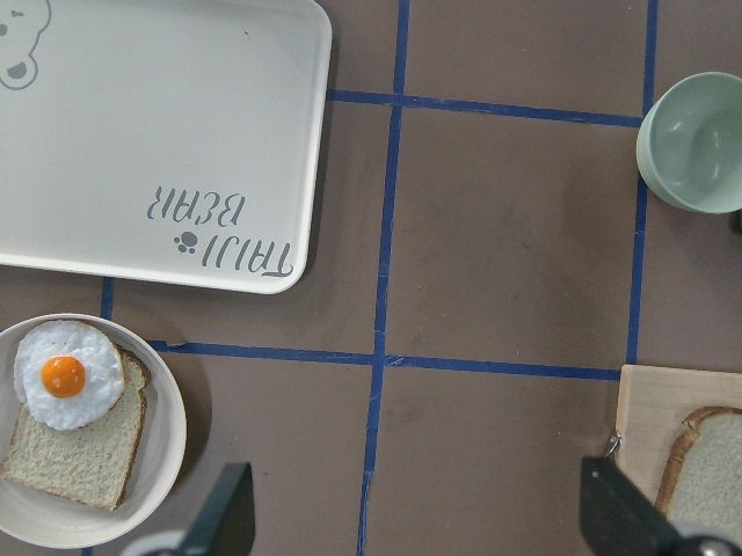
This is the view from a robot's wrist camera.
In the wrist-mounted camera's frame, is an up or a down shift needed to point at the bread @ (699, 492)?
down

Is the gripper currently to the right of the bread @ (699, 492), so that it must move left? Answer yes or no.
no

How far must I push the gripper forward so the fingertips line up with the bread @ (699, 492)?
about 30.4 cm

